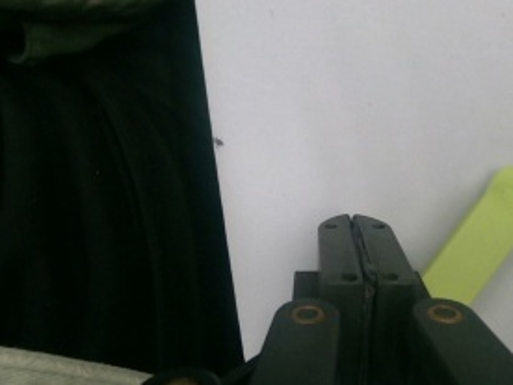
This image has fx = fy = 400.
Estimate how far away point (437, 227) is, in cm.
11.2
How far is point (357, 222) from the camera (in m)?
0.10
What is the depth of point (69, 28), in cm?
21.5
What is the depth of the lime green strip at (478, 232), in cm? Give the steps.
True size ≈ 1.4 cm
Opposite edges: (462, 220), (508, 255)
Apparent size = √((508 − 462)² + (255 − 220)²) = 58 px
Distance = focal length × true size / apparent size = 400 × 1.4 / 58 = 9.7 cm
